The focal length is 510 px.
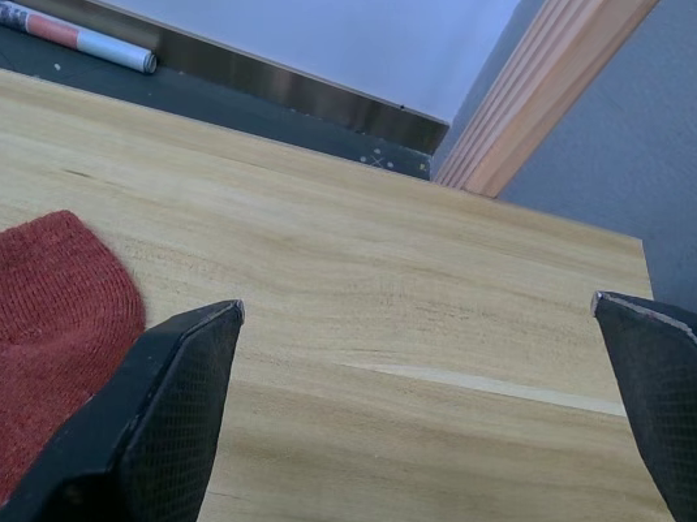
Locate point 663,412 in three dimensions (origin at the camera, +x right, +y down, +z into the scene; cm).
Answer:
(5.0, 2.4, 7.8)

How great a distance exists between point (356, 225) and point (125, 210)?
93 millimetres

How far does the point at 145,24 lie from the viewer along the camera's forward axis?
986 mm

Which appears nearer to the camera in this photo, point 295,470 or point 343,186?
point 295,470

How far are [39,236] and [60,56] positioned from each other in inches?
39.10

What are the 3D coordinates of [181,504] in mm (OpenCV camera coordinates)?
(-24, 35, 75)

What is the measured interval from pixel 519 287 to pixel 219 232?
13.1 centimetres

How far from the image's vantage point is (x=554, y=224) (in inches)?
9.93

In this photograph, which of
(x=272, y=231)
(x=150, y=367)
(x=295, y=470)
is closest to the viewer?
(x=150, y=367)

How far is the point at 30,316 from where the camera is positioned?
0.175 m

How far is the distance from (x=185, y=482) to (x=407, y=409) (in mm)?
113

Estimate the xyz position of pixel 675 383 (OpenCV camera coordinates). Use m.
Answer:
(0.050, 0.019, 0.075)

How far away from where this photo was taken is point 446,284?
21.6 centimetres

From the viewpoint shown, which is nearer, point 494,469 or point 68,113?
point 494,469

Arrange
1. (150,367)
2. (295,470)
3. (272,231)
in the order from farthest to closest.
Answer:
(272,231) → (295,470) → (150,367)

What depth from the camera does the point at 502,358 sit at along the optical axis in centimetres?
19.9

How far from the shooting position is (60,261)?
18.4 centimetres

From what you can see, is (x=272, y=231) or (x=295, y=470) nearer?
(x=295, y=470)

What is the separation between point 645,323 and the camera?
0.083 meters

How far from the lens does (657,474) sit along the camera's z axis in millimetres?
81

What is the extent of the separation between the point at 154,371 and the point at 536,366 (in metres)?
0.166

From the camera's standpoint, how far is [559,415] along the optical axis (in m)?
0.188

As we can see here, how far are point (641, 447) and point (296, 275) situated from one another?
140 mm
